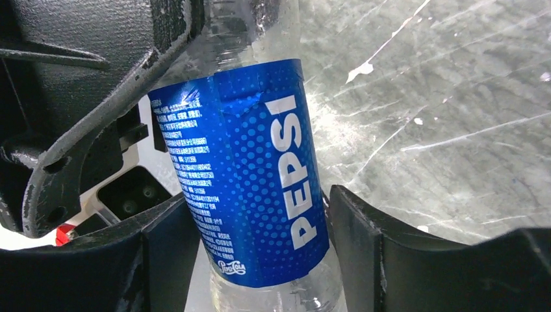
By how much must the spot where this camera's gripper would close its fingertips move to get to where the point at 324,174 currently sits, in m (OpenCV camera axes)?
(0.059, 0.005, 0.193)

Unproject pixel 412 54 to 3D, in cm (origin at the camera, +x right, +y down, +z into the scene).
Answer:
(12.9, -9.8, 27.4)

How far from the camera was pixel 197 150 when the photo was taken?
9.1 centimetres

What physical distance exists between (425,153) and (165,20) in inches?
10.41

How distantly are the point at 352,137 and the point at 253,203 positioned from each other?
0.242 metres

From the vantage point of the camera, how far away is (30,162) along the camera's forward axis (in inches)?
3.83

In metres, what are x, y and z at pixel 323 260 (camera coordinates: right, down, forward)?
(0.017, 0.043, 0.114)

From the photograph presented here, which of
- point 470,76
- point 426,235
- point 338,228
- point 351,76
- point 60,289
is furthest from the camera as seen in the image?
point 351,76

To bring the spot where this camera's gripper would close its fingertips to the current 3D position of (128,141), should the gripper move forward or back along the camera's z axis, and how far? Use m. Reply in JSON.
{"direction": "forward", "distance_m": 0.024}

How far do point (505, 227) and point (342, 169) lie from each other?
6.12 inches

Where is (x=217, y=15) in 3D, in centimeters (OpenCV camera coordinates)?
(-1.8, -3.9, 7.9)

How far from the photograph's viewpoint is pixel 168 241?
9.5 cm

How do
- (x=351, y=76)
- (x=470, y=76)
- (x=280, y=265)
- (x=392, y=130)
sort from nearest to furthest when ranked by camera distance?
(x=280, y=265) → (x=470, y=76) → (x=392, y=130) → (x=351, y=76)

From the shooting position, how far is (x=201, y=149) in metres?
0.091

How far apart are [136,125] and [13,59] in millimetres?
99

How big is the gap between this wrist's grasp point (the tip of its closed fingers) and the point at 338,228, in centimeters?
4.3

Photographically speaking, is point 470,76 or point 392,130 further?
point 392,130

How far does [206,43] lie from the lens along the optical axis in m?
0.082

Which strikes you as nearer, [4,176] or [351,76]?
[4,176]

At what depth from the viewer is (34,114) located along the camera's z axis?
100 mm

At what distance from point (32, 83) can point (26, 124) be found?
0.019 meters

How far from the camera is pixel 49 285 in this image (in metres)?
0.051

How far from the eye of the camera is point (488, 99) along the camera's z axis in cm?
23.8

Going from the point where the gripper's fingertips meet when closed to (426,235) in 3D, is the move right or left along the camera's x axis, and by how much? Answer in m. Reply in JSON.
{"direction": "right", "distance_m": 0.047}

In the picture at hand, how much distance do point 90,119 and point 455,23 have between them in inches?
11.44

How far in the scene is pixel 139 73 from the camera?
7.8 cm

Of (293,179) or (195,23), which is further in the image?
(293,179)
